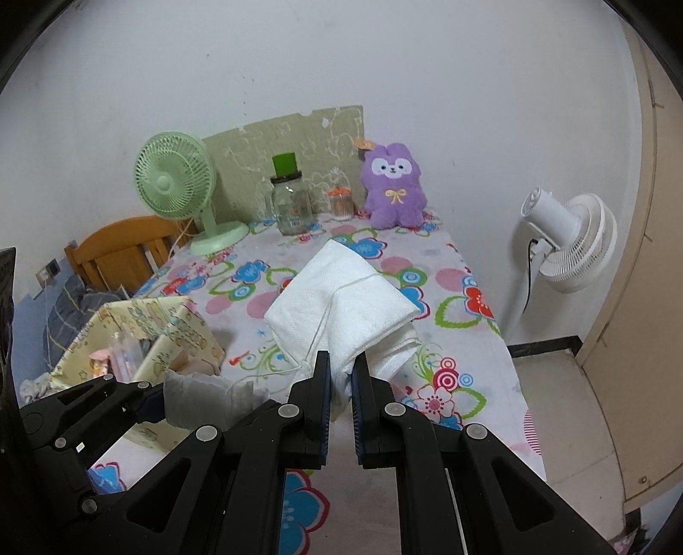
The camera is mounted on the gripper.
1. The spot at (442, 235) is how far from the camera (centimeters)? Leave out the unit.
50.8
2. I'd like the distance from the camera to the spot at (156, 429). Report lengths in centimeters. Leave out the unit.
17.1
3. What's the distance from my viewpoint to the spot at (233, 436) (centimeters)? Leave out the unit.
6.9
4. From the camera, how far is the spot at (283, 307) (centimeters)? Leave out the unit.
14.8
5. please estimate depth for the spot at (225, 446)
Report lengths in centimeters. Leave out the unit.
6.4
6. What is the Euclidean distance between the spot at (442, 235) and the spot at (225, 446) (centimeters)? Leave out the unit.
53.5
7. Find the depth of the spot at (546, 263). Report lengths in centimeters. Leave out the unit.
54.0
